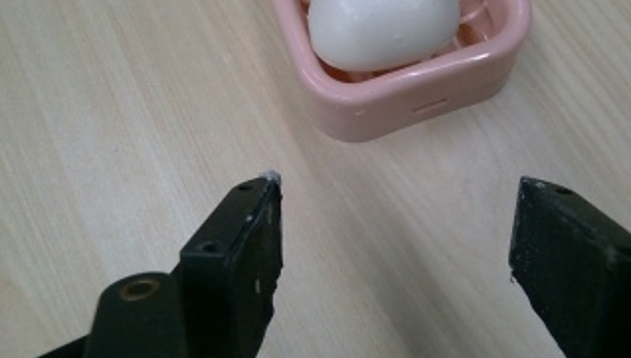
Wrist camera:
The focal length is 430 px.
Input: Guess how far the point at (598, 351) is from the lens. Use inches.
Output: Around 2.6 inches
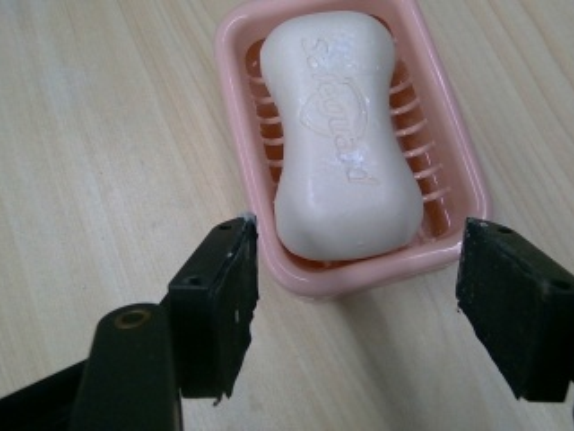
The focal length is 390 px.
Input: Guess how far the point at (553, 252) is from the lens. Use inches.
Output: Around 6.3 inches
